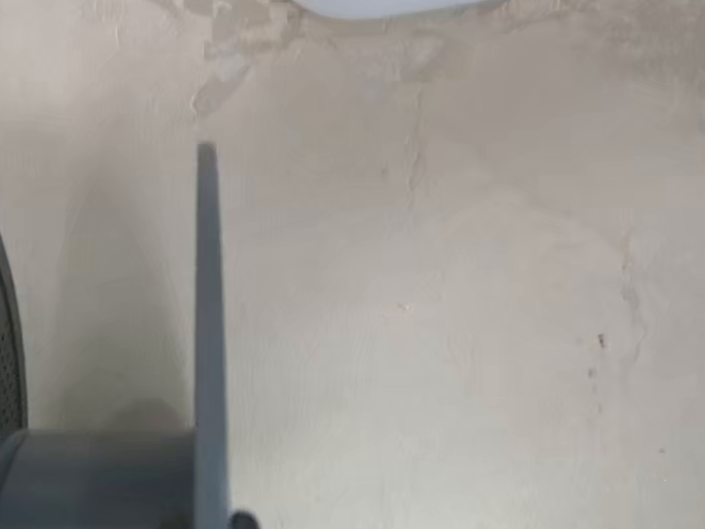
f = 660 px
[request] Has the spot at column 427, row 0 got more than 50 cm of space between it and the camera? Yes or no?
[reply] no
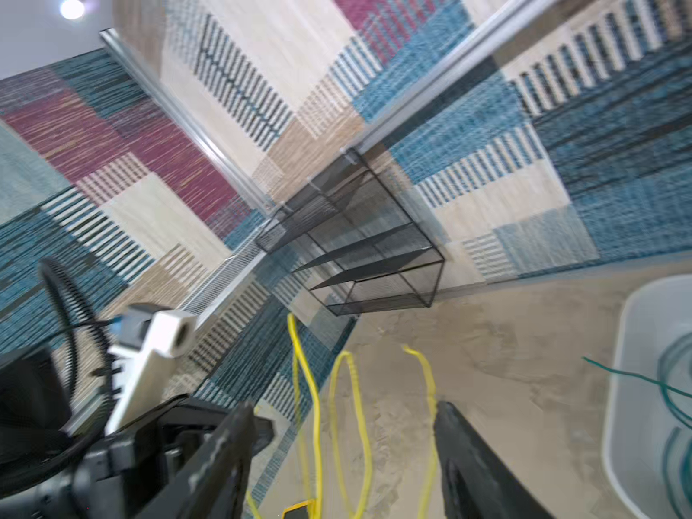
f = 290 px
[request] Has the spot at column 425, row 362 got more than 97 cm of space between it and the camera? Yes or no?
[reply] no
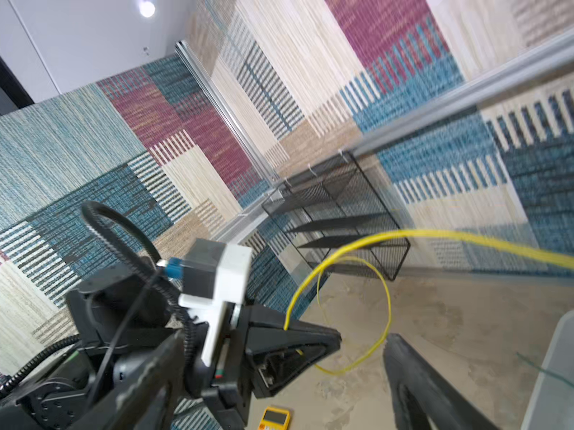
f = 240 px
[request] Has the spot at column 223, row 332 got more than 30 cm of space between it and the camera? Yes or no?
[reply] no
